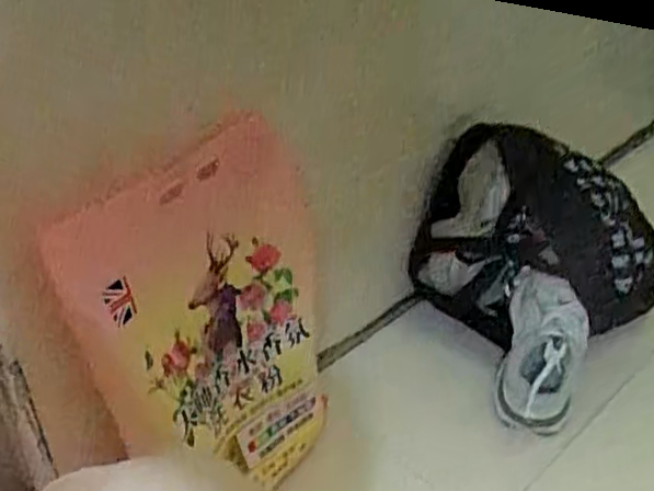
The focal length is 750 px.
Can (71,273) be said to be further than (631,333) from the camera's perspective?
No

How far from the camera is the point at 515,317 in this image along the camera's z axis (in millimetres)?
989

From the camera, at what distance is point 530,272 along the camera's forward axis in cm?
100.9

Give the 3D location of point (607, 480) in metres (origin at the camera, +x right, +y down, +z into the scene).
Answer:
(0.323, 0.271, 0.878)

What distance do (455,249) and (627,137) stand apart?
1.775 ft

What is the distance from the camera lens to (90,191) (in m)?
0.535

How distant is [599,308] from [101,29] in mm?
800

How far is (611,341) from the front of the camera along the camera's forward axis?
1.057 m

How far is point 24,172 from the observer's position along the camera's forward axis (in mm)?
544

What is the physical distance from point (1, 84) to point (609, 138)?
1.136m

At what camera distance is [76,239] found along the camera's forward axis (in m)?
0.605

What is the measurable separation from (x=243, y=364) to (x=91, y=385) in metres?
0.173

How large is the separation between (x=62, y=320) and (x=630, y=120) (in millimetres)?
1057

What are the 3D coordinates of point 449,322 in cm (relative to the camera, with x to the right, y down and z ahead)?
(17.2, 10.9, 106.3)

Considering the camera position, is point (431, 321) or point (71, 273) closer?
point (71, 273)

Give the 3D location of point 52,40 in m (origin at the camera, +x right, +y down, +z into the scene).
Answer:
(-0.134, -0.100, 0.361)

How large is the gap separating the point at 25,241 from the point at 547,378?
1.953 feet

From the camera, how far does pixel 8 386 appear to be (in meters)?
0.740

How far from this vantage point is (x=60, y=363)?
0.694 m

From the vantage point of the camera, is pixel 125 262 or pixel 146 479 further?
pixel 125 262

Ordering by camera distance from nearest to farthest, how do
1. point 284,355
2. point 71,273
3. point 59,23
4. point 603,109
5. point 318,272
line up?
1. point 59,23
2. point 71,273
3. point 284,355
4. point 318,272
5. point 603,109

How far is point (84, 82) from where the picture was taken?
1.265ft

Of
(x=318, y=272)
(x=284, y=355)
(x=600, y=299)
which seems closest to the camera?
(x=284, y=355)
